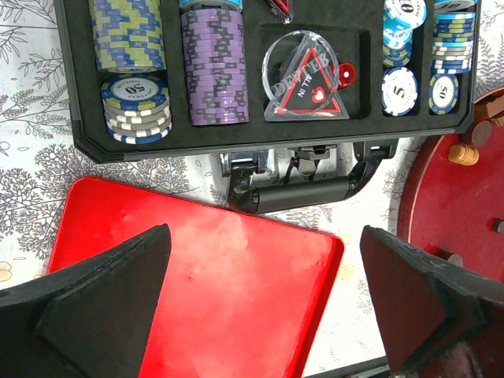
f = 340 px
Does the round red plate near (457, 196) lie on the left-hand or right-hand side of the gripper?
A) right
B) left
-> A)
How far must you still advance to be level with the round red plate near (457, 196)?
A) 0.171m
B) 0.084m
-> A)
